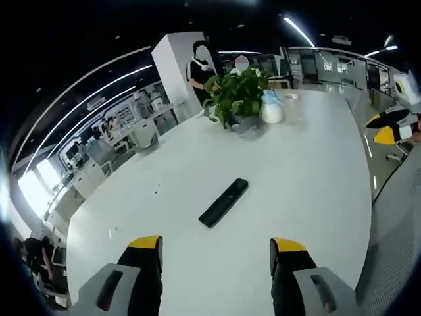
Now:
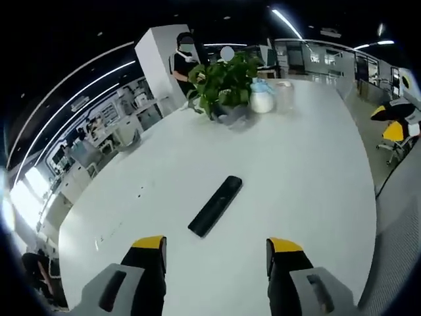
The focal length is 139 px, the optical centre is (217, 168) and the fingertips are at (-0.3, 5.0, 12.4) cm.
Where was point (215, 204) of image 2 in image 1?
[224, 201]
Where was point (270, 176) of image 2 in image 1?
[274, 180]
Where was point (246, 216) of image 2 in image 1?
[250, 213]
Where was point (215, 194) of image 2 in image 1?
[224, 193]
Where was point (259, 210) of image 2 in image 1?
[261, 209]
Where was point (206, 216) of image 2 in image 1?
[215, 211]
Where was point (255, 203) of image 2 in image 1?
[258, 203]
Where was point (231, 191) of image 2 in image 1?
[238, 191]
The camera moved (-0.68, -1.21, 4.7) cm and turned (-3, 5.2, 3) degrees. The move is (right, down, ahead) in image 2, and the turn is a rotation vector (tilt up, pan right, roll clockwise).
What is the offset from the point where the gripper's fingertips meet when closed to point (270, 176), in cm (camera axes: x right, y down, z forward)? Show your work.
In image 1: (274, 180)
Lens distortion: small
With the camera's turn undone = (274, 180) rotated by (3, -5.2, -3) degrees = (260, 170)
Shift in x = 260 - 270 = -10 px
Pixels from centre = 260 - 217 = 43 px
Depth = (focal length · move right - pixels from centre · move ahead) / shift = (139 · (-0.68) - 43 · 4.7) / (-10) = (-94.52 - 202.1) / (-10) = -296.62 / (-10) = 29.7 cm
Right of the camera ≈ 12.0 cm
Down from the camera ≈ 1.7 cm
Offset = (right, down, depth) - fingertips = (12.0, 1.7, 29.7) - (-0.3, 5.0, 12.4) = (12.3, -3.3, 17.3) cm
Between the fingers? no
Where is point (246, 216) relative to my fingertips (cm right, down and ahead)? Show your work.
In image 1: (250, 213)
Lens distortion: small
With the camera's turn undone = (250, 213) rotated by (3, -5.2, -3) degrees = (239, 203)
Shift in y = 203 - 216 = -13 px
Pixels from centre = 203 - 168 = 35 px
Depth = (focal length · move down - pixels from centre · move ahead) / shift = (139 · (-1.21) - 35 · 4.7) / (-13) = (-168.19 - 164.5) / (-13) = -332.69 / (-13) = 25.6 cm
Right of the camera ≈ 5.6 cm
Down from the camera ≈ 9.4 cm
Offset = (right, down, depth) - fingertips = (5.6, 9.4, 25.6) - (-0.3, 5.0, 12.4) = (5.9, 4.4, 13.2) cm
Between the fingers? no
